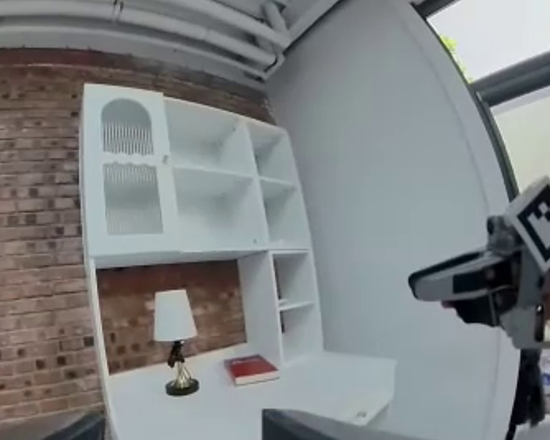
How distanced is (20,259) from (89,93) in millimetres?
693

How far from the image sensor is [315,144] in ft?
5.744

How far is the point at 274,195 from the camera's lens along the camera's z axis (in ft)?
4.677

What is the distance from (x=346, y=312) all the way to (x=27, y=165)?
183.6 centimetres

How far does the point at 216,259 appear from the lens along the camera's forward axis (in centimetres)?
116.5

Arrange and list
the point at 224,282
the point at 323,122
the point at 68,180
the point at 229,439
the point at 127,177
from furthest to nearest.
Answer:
the point at 323,122 > the point at 224,282 > the point at 68,180 > the point at 127,177 > the point at 229,439

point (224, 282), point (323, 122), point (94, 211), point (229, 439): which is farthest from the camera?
point (323, 122)

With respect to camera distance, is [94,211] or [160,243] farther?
[160,243]

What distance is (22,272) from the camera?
609 mm

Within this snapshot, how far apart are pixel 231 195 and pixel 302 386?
905mm

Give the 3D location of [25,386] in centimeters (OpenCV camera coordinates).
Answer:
(-89.1, 58.0, 46.3)

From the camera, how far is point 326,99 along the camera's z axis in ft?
5.587

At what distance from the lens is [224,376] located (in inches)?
34.00

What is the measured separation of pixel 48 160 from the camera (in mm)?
815

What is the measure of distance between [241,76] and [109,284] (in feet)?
5.833

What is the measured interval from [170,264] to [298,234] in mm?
663

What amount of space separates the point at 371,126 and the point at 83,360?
186.7 cm

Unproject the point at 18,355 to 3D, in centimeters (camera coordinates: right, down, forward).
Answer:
(-91.5, 45.4, 49.3)

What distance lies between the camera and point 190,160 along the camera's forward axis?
122.9 cm

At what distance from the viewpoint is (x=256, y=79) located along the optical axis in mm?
2019

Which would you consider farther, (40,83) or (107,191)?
(40,83)

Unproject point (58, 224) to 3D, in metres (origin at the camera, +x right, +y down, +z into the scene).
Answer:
(-0.851, -0.032, 0.768)
